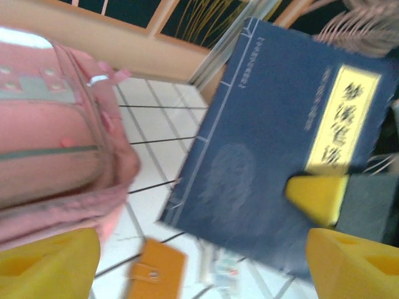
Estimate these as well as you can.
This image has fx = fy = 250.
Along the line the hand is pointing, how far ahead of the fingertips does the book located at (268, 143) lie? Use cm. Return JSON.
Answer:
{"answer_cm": 10.1}
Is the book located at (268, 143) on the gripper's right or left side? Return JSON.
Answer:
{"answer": "right"}
